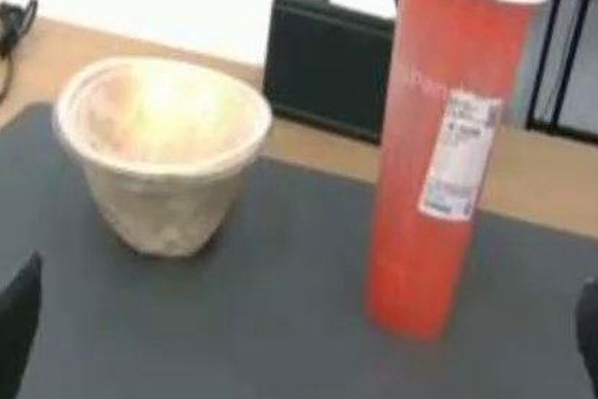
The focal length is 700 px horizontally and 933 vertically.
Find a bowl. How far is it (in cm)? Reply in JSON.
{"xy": [165, 132], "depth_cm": 56.5}
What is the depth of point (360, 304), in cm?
48.0
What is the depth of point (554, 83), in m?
3.079
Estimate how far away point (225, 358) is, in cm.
40.9
